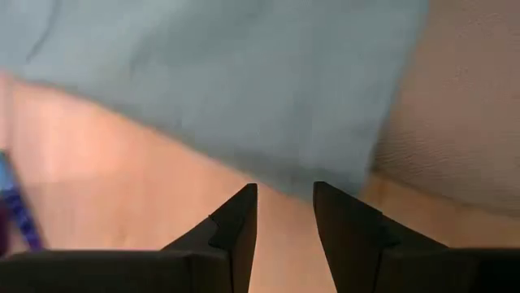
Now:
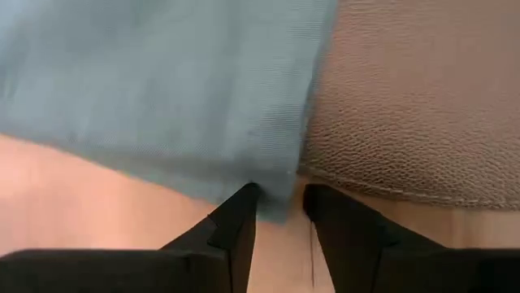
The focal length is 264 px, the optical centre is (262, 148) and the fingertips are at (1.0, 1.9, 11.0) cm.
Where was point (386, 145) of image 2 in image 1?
[452, 156]
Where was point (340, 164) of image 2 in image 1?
[410, 166]
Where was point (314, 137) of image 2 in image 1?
[390, 140]
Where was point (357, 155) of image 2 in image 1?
[427, 161]
